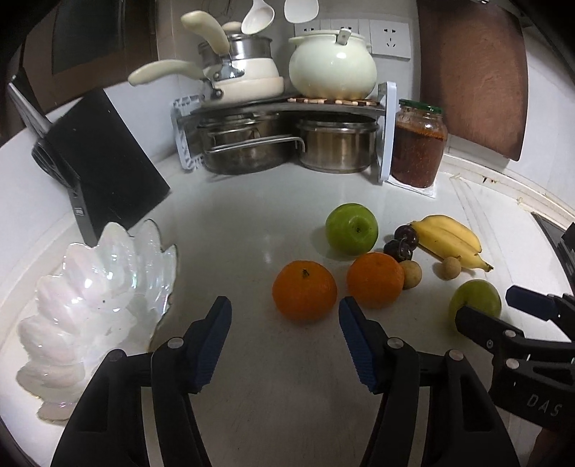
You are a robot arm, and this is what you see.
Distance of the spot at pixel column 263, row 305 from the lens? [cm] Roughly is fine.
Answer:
About 18 cm.
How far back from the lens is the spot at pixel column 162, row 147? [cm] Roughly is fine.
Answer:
About 40 cm.
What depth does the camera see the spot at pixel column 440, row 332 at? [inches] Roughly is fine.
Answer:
About 5 in.
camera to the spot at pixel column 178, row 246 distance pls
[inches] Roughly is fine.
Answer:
About 10 in.
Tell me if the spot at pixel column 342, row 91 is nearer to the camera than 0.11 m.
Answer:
No.
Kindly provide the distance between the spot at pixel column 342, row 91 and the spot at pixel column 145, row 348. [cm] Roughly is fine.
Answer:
About 41 cm.
